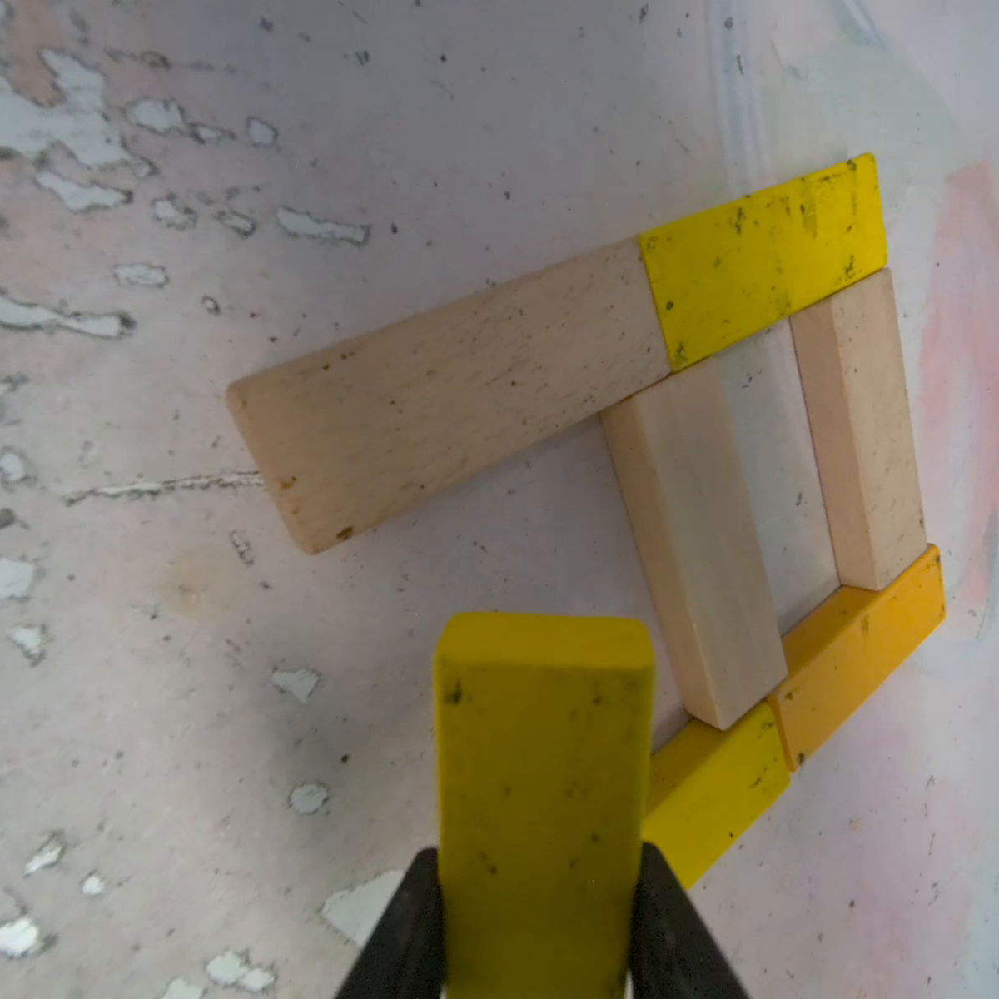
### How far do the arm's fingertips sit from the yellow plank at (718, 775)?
7.9 centimetres

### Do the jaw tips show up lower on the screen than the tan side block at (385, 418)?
yes

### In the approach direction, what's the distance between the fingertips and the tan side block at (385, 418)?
3.7 centimetres

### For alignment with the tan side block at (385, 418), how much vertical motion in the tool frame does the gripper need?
6.0 centimetres up

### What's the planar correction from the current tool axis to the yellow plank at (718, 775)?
5.0 centimetres right, 3.7 centimetres down

